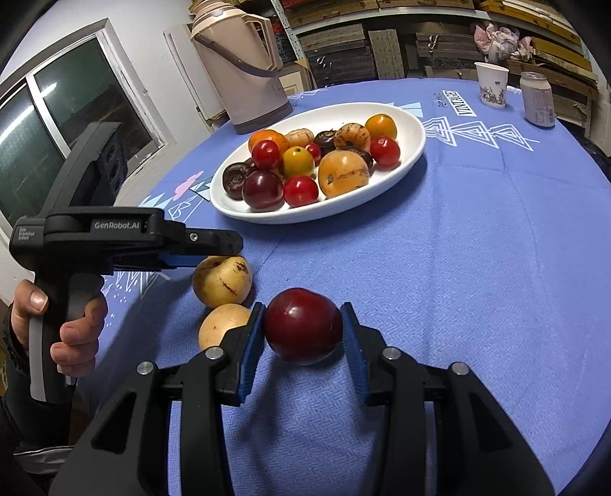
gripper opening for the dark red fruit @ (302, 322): 4.0 cm
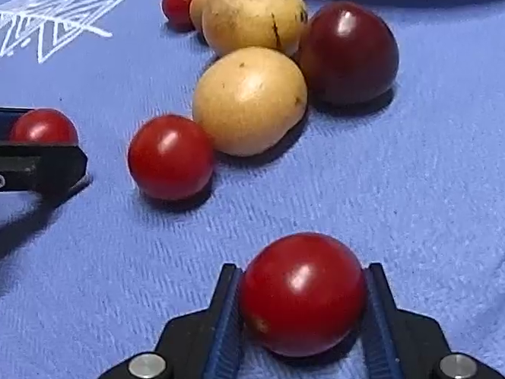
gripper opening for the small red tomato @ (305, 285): 2.8 cm
